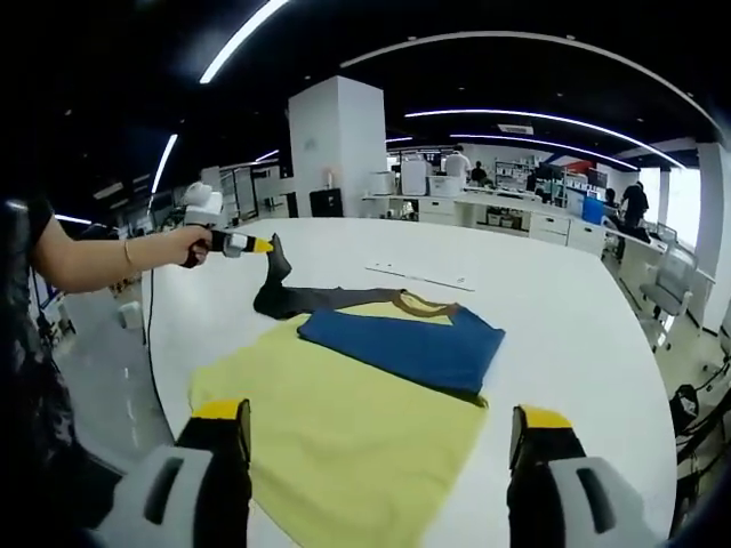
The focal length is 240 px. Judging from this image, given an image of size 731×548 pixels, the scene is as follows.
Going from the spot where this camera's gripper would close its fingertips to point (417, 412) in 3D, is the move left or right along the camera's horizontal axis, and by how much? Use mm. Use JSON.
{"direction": "right", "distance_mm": 35}

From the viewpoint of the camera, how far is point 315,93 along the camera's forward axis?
2.219m

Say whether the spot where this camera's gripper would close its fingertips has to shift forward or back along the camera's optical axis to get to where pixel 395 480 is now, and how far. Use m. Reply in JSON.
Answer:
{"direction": "forward", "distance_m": 0.050}

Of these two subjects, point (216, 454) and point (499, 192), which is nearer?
point (216, 454)

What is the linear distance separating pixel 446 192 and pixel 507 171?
17.048ft

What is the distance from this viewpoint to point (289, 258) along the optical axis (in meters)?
0.778

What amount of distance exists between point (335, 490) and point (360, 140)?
3289 mm

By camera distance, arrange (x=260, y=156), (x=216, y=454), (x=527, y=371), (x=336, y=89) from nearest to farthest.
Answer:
(x=216, y=454)
(x=527, y=371)
(x=336, y=89)
(x=260, y=156)

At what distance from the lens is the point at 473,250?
74.1 centimetres

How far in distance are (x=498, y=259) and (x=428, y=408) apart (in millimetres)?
560

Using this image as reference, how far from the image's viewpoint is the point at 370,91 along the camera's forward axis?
8.176ft

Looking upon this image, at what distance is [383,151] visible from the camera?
3047mm

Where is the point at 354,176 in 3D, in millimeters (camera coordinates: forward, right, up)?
(2752, -281, 1469)

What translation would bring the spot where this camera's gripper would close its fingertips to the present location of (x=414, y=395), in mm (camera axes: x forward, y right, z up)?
(144, 33, -68)

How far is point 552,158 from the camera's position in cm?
464.6

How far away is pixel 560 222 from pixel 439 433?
228.0 centimetres

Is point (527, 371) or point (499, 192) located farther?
point (499, 192)

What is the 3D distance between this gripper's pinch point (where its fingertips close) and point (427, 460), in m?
0.134

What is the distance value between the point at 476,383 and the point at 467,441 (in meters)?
0.080

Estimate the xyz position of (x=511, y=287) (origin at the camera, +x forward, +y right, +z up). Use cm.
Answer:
(50.4, 31.3, 1.6)

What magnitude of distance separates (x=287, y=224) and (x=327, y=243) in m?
0.694

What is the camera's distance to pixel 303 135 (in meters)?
2.599

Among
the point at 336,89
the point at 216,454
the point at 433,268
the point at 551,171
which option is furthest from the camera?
the point at 551,171

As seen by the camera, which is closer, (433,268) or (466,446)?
(466,446)

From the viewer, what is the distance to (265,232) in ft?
4.188

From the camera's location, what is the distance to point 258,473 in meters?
0.176

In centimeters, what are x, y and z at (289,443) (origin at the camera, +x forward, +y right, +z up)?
(21.4, -9.5, -16.3)
